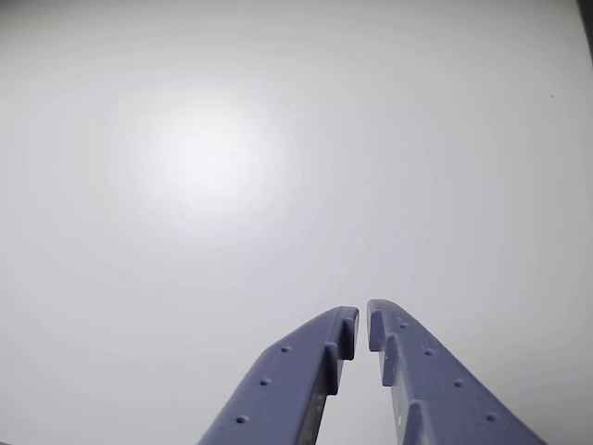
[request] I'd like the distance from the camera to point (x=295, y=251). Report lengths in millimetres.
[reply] 309 mm
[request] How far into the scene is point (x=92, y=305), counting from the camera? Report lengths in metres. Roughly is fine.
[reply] 0.30 m
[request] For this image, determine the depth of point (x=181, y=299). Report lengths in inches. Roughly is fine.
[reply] 12 in
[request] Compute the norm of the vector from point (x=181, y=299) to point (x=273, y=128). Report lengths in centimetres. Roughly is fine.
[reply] 12 cm
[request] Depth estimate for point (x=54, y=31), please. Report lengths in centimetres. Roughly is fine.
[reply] 33 cm
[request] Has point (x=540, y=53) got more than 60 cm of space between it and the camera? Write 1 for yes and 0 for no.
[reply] 0
